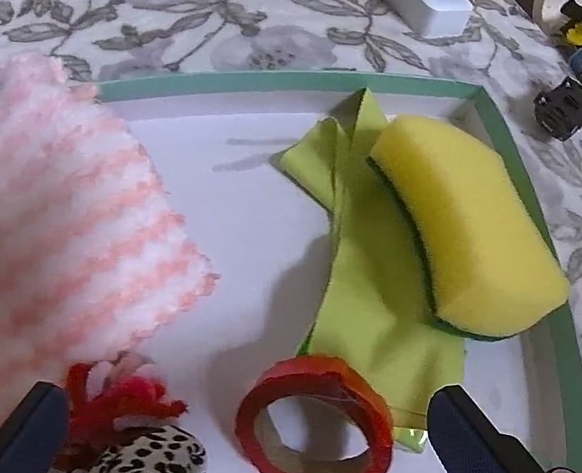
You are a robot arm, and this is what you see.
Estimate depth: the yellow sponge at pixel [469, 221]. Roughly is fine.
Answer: Approx. 15 centimeters
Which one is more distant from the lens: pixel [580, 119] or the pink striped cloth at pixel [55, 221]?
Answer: Pixel [580, 119]
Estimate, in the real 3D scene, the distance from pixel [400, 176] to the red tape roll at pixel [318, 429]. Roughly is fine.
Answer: Approx. 11 centimeters
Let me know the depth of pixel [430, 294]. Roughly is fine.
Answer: Approx. 16 centimeters
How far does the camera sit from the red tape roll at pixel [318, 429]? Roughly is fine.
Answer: Approx. 17 centimeters
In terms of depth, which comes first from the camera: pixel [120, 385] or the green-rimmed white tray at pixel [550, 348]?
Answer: Pixel [120, 385]
